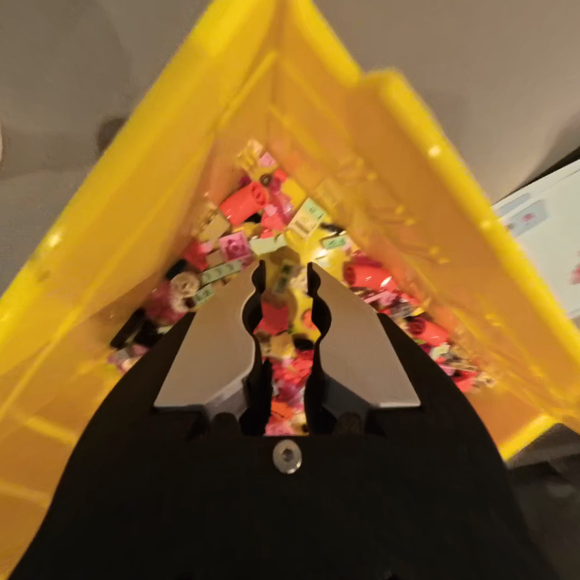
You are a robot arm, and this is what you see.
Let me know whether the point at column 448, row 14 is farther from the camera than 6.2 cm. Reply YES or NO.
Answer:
YES
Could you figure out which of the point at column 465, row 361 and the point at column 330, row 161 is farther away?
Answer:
the point at column 465, row 361
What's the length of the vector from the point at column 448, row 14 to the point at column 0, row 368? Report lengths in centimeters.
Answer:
26.0 cm
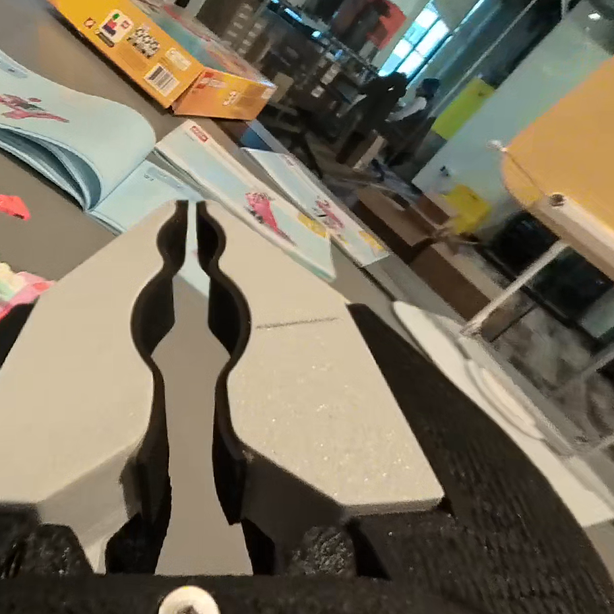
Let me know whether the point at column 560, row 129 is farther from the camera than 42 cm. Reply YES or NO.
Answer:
YES
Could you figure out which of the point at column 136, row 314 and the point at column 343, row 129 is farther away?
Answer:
the point at column 343, row 129
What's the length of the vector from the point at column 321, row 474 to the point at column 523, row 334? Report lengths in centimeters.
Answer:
514.0 cm
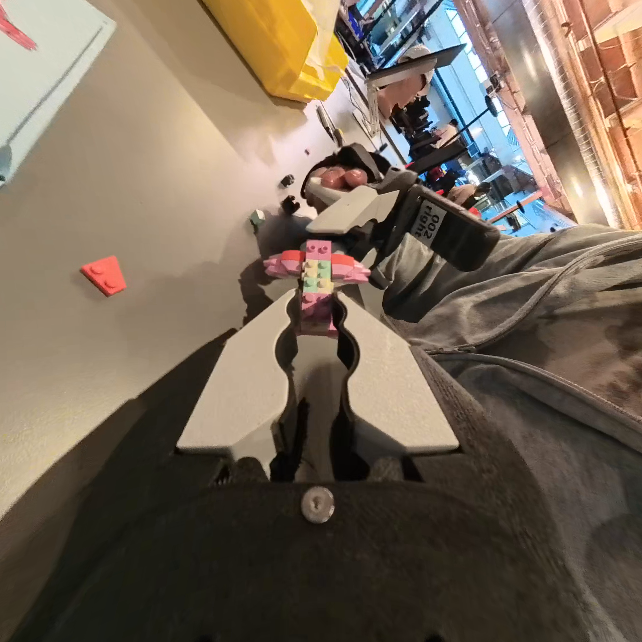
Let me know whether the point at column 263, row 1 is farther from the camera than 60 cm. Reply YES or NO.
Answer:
NO
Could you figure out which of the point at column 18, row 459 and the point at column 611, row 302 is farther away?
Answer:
the point at column 611, row 302
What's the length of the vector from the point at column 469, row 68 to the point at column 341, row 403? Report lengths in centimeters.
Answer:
722.9 cm
